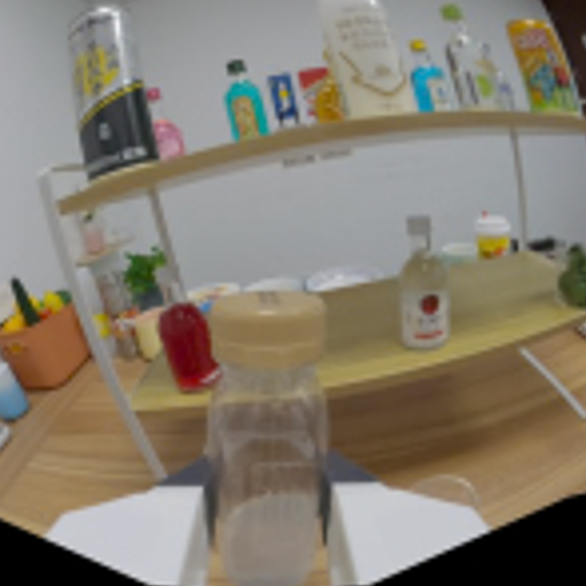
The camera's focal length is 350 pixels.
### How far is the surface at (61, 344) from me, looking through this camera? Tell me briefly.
Maybe 617 mm.

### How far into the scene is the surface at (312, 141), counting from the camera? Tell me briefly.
Somewhere near 185 mm.

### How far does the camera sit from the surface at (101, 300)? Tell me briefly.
It's 668 mm away.

